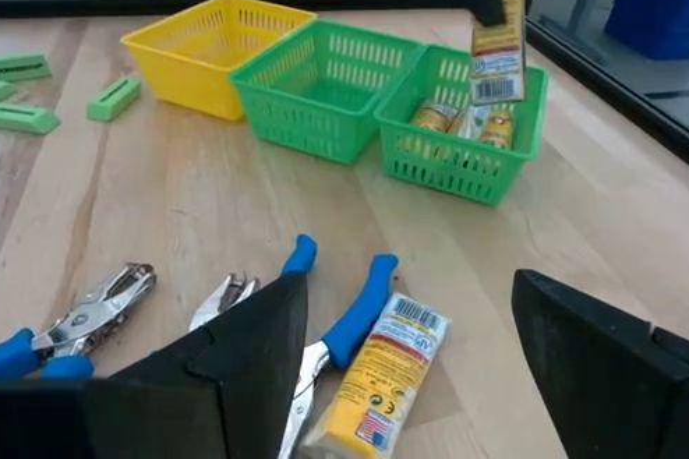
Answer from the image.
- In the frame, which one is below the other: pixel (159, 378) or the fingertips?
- Pixel (159, 378) appears below the fingertips in the frame.
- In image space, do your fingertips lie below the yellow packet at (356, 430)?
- No.
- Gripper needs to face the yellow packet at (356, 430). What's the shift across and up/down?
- Approximately 1.5 centimeters to the left and 9.6 centimeters down.
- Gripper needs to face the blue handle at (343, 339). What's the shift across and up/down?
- Approximately 2.2 centimeters to the left and 8.3 centimeters down.
